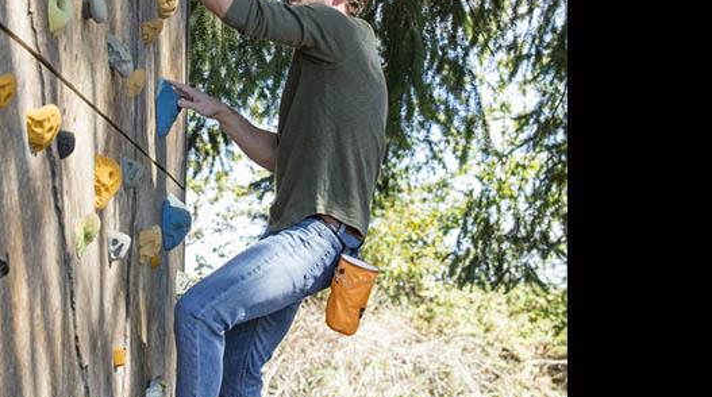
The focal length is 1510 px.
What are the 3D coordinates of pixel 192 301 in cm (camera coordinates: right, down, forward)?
(-42, 27, 387)

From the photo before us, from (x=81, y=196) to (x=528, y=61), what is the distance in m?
4.44

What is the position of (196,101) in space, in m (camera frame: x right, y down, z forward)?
(-0.45, -0.28, 4.30)

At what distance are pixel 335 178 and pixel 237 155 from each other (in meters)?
4.72

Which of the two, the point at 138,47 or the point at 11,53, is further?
the point at 138,47

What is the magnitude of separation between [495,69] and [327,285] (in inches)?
133

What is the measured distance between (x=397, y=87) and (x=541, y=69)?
834mm

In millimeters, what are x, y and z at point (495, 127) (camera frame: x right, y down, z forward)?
(1362, -699, 15049)

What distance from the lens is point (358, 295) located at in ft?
13.5

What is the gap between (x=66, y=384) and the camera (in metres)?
2.94

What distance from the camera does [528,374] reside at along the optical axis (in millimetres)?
11657

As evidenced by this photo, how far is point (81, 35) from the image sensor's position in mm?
3089

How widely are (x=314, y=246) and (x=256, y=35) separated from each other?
24.2 inches

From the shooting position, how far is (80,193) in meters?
3.09

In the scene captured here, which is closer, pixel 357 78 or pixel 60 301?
pixel 60 301

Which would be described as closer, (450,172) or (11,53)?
(11,53)

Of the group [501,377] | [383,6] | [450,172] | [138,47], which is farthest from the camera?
[450,172]

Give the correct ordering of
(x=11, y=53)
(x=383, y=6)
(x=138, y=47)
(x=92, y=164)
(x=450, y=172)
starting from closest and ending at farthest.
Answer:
(x=11, y=53)
(x=92, y=164)
(x=138, y=47)
(x=383, y=6)
(x=450, y=172)

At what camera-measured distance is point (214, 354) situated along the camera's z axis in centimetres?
388

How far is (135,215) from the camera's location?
3.89 metres

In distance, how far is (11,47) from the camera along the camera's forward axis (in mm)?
2457

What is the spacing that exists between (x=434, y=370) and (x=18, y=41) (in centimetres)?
916

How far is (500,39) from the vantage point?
23.4ft
